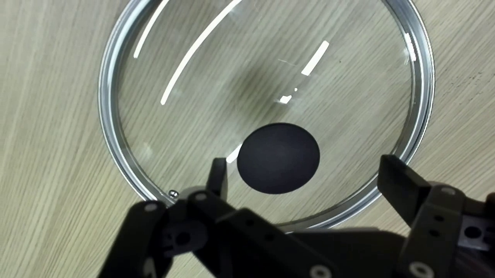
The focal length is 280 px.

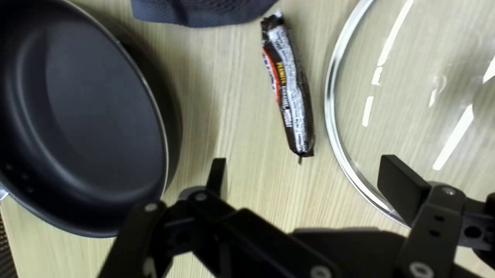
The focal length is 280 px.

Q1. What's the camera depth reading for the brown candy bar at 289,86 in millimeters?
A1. It's roughly 253 millimeters from the lens.

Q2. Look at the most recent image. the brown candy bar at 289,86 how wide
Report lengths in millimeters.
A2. Roughly 32 millimeters.

